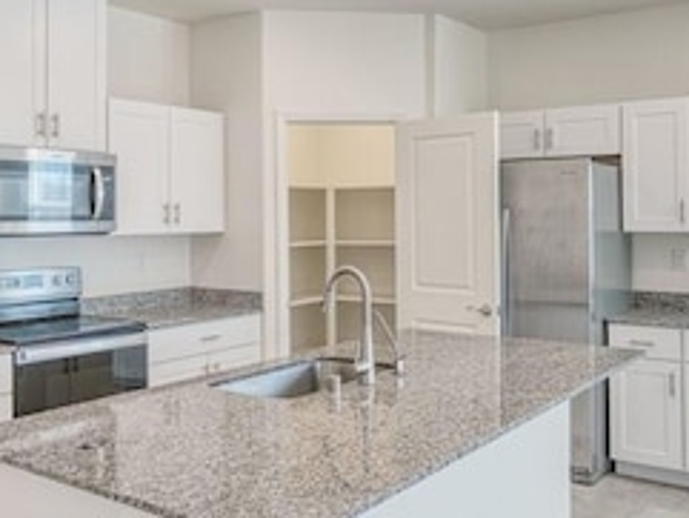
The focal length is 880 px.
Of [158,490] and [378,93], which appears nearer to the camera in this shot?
[158,490]

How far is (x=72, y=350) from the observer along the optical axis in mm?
3880

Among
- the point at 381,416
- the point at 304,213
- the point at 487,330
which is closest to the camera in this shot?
the point at 381,416

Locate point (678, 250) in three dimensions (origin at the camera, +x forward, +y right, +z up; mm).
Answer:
(5178, 1907, 26)

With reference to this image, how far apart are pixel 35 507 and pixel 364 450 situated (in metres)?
0.77

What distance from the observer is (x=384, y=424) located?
2183 mm

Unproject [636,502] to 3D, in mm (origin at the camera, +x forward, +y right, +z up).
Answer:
(4414, 1468, -1242)

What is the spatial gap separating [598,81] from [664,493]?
244cm

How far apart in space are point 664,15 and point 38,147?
3535 mm

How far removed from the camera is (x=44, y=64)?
4.22 metres

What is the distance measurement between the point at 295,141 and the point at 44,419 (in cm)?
445

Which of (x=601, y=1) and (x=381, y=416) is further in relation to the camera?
(x=601, y=1)

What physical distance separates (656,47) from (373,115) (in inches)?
65.2

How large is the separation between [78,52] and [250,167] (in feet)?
3.93

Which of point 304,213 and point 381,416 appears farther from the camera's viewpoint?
point 304,213

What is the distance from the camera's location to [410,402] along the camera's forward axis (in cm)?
246

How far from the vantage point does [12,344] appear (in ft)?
11.9

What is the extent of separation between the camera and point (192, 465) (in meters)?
1.81

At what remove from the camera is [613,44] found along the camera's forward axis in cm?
541

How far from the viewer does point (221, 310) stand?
16.3 ft

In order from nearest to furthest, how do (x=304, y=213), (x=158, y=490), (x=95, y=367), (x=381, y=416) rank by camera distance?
(x=158, y=490) < (x=381, y=416) < (x=95, y=367) < (x=304, y=213)

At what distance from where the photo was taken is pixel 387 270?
21.1 feet

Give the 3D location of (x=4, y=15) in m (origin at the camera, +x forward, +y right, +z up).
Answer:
(4.05, -1.56, 1.09)
